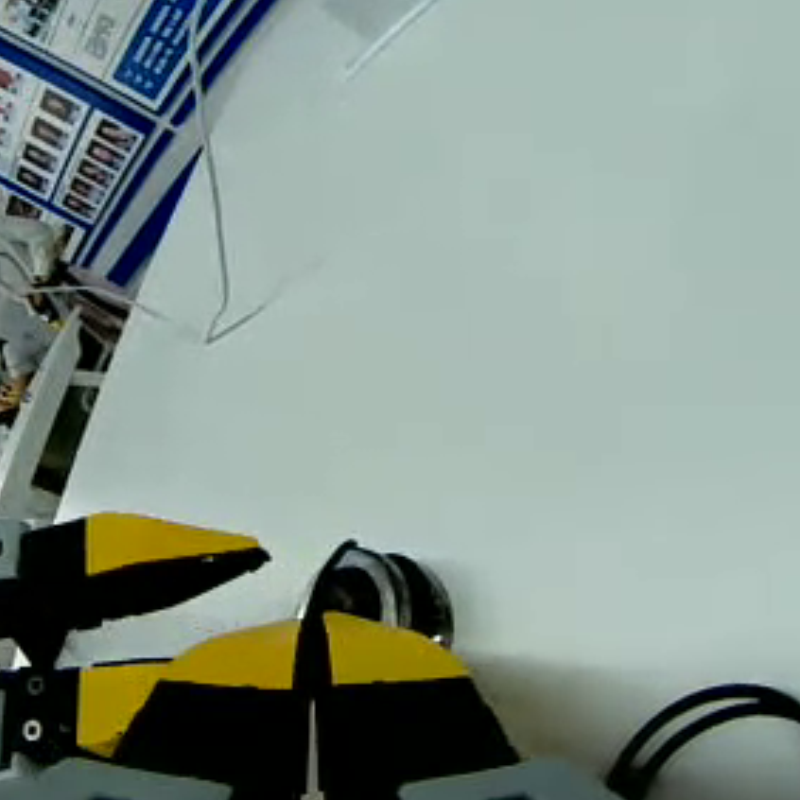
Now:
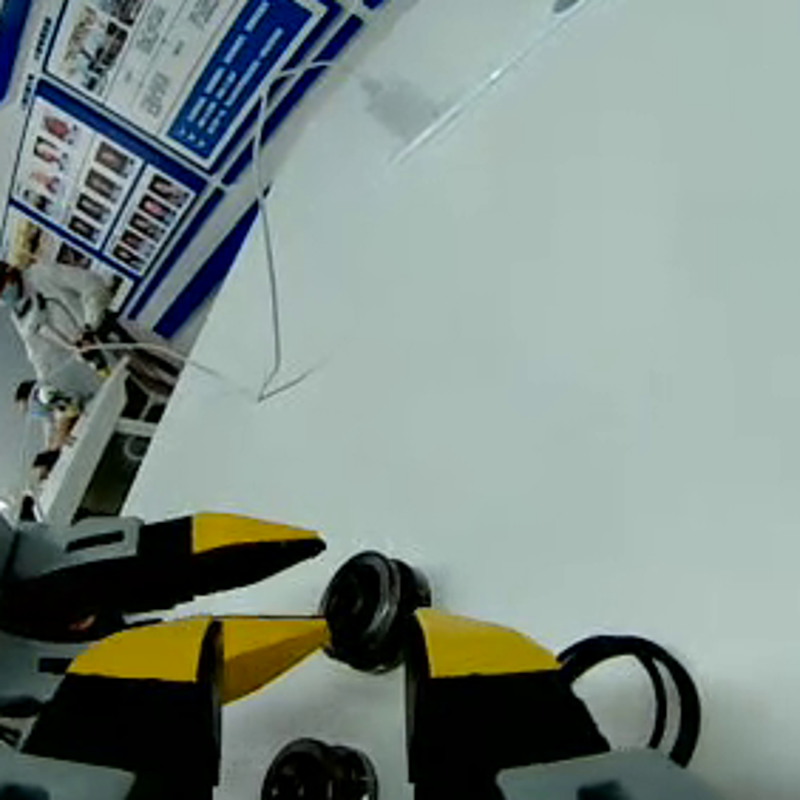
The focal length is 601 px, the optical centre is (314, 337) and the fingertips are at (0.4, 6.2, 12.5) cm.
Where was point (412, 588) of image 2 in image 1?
[423, 588]
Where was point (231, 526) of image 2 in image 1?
[136, 534]
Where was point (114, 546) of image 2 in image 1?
out of view
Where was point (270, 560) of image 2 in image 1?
[195, 578]
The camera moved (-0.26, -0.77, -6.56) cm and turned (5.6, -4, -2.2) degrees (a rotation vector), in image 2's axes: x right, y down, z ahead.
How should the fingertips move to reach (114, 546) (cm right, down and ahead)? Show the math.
In image 1: out of view, so can't triangulate
Depth by eye ≈ 21.3 cm
Right of the camera ≈ -7.7 cm
Down from the camera ≈ 8.1 cm
Offset = (right, down, depth) - fingertips = (-7.7, 8.1, 21.3) - (0.4, 6.2, 12.5) = (-8.1, 1.9, 8.8) cm
If I closed now, would that point be between the fingertips? no
